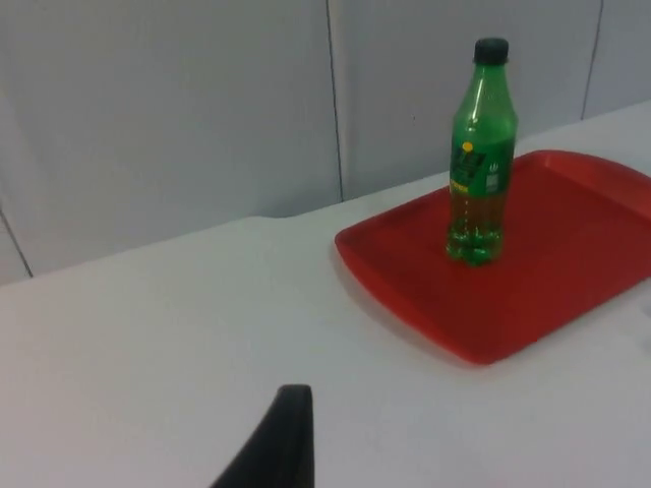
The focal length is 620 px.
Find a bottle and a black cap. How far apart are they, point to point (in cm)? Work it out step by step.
Bottle: at (484, 127), depth ≈ 58.8 cm
Black cap: at (491, 50), depth ≈ 55.7 cm
Gap in the image plane ≈ 6.2 cm
Depth gap = 58.8 - 55.7 = 3.1 cm
Total distance = √(gap in the image plane² + depth gap²) = √(6.2² + 3.1²) = 6.9 cm
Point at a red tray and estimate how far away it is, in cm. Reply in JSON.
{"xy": [577, 221], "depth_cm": 74.5}
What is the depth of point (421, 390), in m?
0.56
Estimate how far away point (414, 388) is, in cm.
56.0
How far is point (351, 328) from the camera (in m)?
0.63
